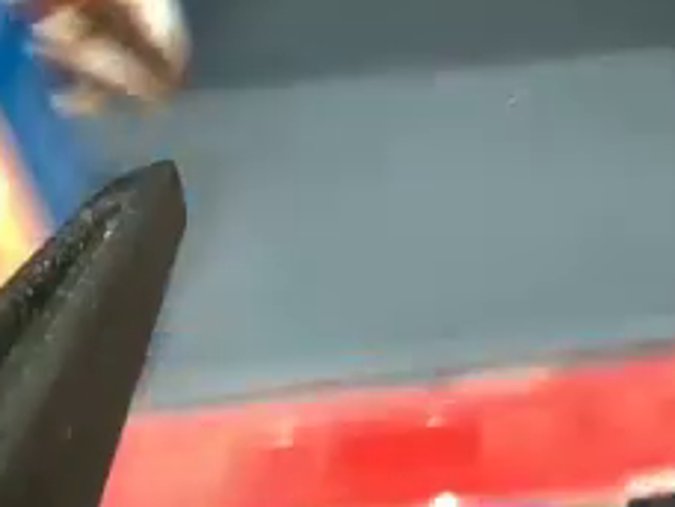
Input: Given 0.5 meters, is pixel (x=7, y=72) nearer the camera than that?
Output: Yes
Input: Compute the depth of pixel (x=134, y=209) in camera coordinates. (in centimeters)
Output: 11.5
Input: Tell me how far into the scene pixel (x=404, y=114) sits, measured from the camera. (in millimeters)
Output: 340
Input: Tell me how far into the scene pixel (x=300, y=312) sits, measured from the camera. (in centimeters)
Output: 28.7
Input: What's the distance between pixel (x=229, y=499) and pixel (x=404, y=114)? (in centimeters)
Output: 14.3
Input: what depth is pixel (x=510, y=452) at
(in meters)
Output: 0.271
